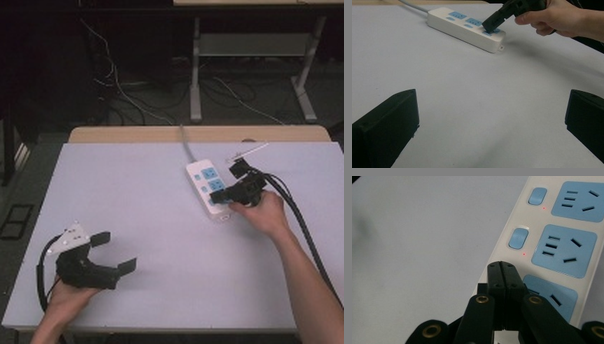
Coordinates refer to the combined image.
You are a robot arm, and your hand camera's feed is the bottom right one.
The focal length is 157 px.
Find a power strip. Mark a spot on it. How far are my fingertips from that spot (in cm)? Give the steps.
Where the fingertips would meet: pixel (495, 271), depth ≈ 11.2 cm
Power strip: pixel (561, 244), depth ≈ 10.9 cm
Forward = object depth - fingertip depth = 10.9 - 11.2 = -0.3 cm
Right of the fingertips ≈ 4.6 cm
Down from the fingertips ≈ -1.9 cm
Total distance = √(forward² + right² + down²) = √((-0.3)² + 4.6² + (-1.9)²) = 5.0 cm
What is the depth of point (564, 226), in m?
0.112
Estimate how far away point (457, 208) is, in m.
0.201
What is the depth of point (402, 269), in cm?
19.7
